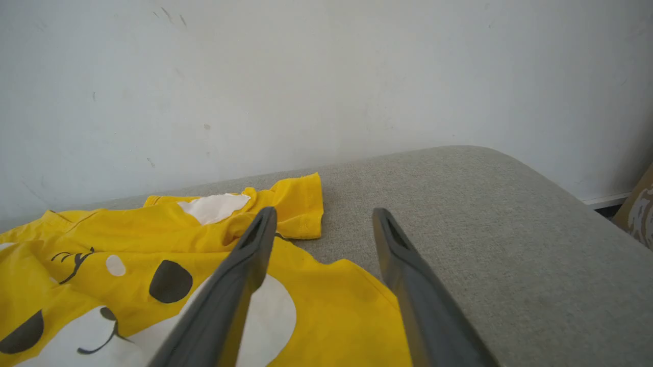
Which object has the greater depth, the surface at (580, 312) or the surface at (392, 80)?
the surface at (392, 80)

How far is the surface at (580, 312) located from the surface at (392, 80)?
0.345 meters

At what distance from the camera does the surface at (76, 163) appear?
0.434 meters

How far from the camera would you say the surface at (381, 152) is?
0.462 meters

If you measured straight from the surface at (381, 152) to the surface at (76, 163) with a ruler, what would you get?
0.547 meters

If I'm looking through this camera, how far away is the surface at (368, 106)?
0.412 meters

I'm wondering how far the surface at (145, 105) is from the surface at (368, 106).
0.352 meters

